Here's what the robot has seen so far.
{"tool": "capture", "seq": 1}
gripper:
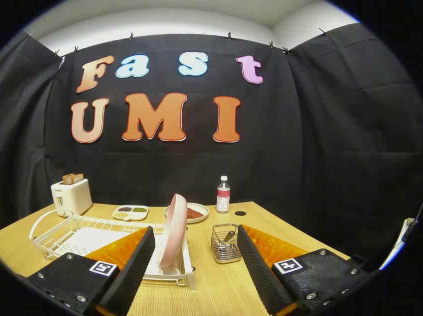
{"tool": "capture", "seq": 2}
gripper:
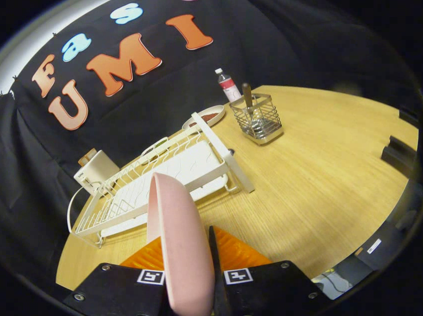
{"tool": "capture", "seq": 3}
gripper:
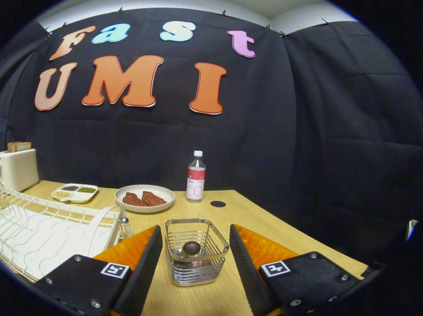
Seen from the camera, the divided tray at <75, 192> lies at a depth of 0.399 m.
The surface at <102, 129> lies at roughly 0.579 m from the camera.
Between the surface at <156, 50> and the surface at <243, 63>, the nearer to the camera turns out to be the surface at <156, 50>.
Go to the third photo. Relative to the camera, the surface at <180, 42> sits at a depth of 0.640 m.
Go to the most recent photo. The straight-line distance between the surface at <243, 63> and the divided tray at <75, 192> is 1.045 m.
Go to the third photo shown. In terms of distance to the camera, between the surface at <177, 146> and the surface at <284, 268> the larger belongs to the surface at <177, 146>.
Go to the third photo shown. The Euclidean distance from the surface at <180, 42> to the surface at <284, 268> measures 0.986 m.
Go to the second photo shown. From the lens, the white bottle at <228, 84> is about 0.596 m away.
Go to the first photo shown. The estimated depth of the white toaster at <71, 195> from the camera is 0.459 m.
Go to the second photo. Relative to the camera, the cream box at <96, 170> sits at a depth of 0.523 m.
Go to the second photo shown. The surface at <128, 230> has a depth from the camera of 0.301 m.
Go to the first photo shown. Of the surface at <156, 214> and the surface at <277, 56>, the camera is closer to the surface at <156, 214>.
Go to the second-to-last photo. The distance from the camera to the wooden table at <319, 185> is 0.184 m.
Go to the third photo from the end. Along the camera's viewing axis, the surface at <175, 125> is 0.860 m out.
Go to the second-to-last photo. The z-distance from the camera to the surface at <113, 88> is 0.672 m.
